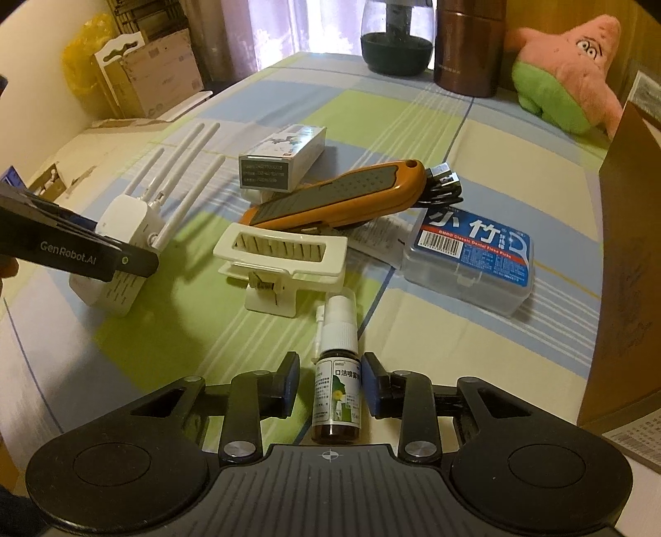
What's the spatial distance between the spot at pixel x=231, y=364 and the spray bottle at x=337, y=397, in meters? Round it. 0.08 m.
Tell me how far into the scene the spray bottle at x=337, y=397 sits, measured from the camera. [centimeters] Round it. 13 cm.
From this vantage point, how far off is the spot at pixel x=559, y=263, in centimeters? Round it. 20 cm.
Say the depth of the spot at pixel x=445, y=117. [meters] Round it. 0.34 m.
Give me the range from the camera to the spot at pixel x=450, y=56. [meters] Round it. 0.35 m.
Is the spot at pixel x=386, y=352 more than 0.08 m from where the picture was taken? Yes.
